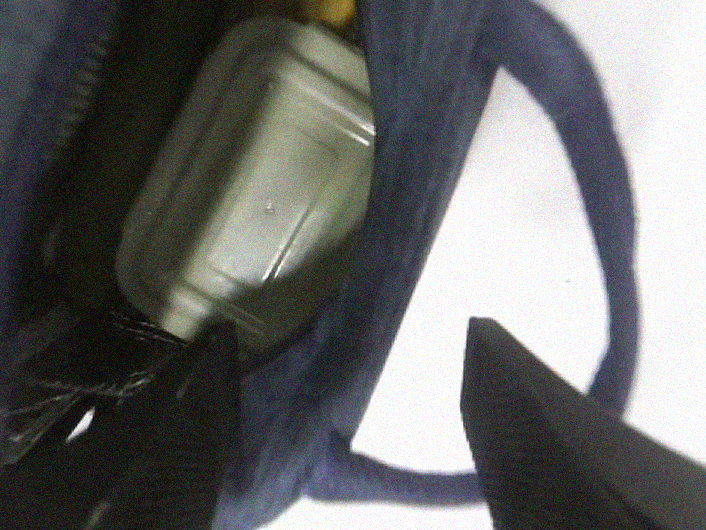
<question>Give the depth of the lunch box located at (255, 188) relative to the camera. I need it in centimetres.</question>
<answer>23.4</answer>
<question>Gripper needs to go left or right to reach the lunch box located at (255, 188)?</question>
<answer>left</answer>
